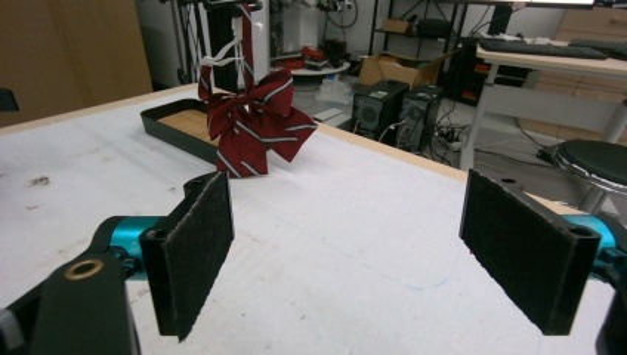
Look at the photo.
Q1. Tell me the distance between the camera and point [300, 126]. Give it in cm. Use a full sentence.
A1. The distance between the lens and point [300, 126] is 39 cm.

Q2. What's the z-distance of point [510, 52] from the camera in cm? Use a full sentence.
A2. From where the picture was taken, point [510, 52] is about 121 cm away.

Q3. Which is closer: point [462, 28], point [373, 195]? Use a full sentence.
A3. Of point [462, 28] and point [373, 195], the camera is closer to point [373, 195].

Q4. Depth check: is point [587, 323] in front of point [111, 58] from the camera's point of view?
A4. Yes.

Q5. Quick one: depth of point [577, 182] in cm? Use a full sentence.
A5. Point [577, 182] appears at a camera distance of 169 cm.

